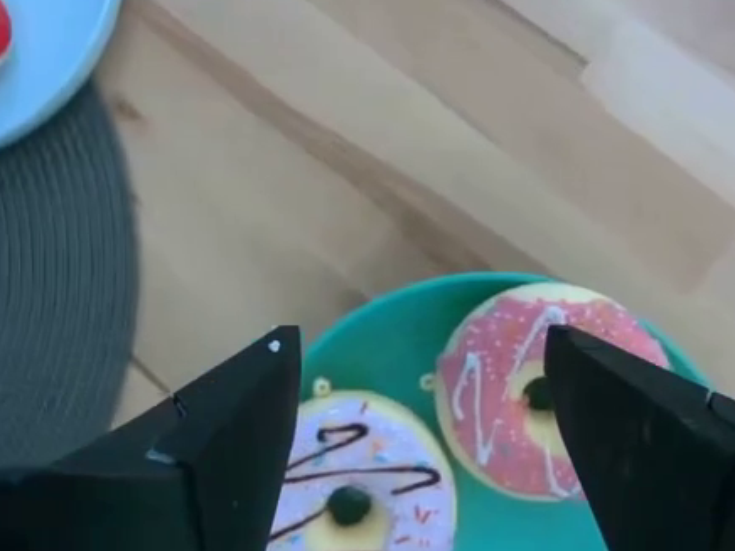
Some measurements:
[request] My fingers need to get to the green plate near (403, 381). Left or right, up or down, forward or back, by how much each in centimeters?
[reply] Left: 0.3 cm, down: 6.8 cm, forward: 9.5 cm
